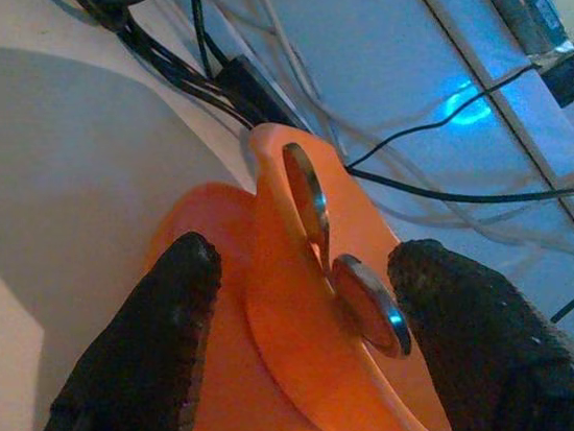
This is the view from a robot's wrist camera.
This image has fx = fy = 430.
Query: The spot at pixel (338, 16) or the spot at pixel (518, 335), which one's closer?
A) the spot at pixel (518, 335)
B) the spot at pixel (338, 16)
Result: A
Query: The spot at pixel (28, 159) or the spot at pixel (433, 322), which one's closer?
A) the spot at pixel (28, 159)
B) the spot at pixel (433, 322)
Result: B
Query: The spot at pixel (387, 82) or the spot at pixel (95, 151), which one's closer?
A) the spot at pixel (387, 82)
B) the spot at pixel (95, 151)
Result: B
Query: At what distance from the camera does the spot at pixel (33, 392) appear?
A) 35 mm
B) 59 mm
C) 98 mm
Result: C
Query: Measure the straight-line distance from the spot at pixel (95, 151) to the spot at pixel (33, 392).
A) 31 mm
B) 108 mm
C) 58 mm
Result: B
